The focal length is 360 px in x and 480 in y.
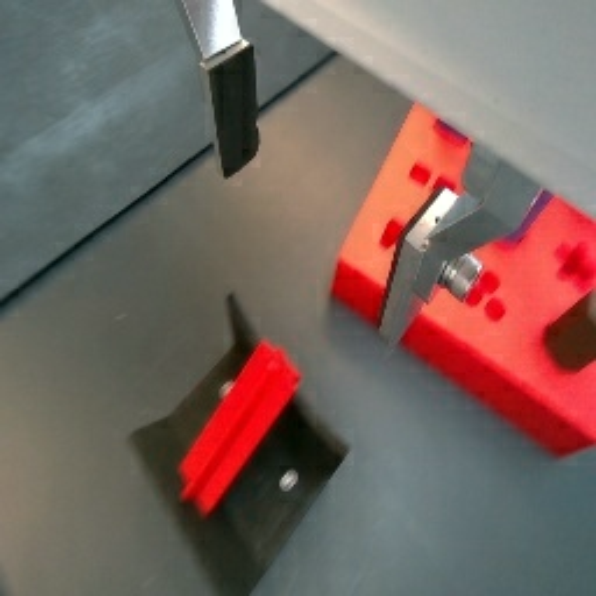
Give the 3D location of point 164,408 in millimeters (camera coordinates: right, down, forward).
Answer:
(-109, 71, 311)

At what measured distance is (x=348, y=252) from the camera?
0.32 meters

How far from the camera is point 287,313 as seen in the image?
35.1cm

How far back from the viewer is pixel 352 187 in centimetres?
41.2

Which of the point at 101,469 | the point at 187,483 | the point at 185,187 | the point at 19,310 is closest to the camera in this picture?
the point at 187,483

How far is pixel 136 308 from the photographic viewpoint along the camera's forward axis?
343 mm

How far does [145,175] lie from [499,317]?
14.15 inches

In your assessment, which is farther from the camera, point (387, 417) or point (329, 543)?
point (387, 417)

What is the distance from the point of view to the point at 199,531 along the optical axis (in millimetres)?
251

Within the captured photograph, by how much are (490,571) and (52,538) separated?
0.34 m

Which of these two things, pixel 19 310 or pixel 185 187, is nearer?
pixel 19 310

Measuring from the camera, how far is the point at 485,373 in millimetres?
301

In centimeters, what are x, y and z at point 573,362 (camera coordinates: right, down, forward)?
(21.8, 3.7, 27.8)

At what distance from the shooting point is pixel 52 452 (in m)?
0.29

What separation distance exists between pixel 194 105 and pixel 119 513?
1.026ft

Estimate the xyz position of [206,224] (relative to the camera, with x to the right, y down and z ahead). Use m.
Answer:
(-0.090, -0.058, 0.383)

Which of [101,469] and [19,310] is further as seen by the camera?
[19,310]

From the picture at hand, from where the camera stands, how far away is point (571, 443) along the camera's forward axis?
29.1cm

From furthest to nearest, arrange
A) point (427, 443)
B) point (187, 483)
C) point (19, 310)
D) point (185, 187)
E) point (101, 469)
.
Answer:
point (185, 187)
point (19, 310)
point (427, 443)
point (101, 469)
point (187, 483)

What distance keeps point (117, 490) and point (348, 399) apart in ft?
0.65

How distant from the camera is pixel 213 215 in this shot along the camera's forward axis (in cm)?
38.7

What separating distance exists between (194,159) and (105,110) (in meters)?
0.10

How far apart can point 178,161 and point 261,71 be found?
0.14 meters
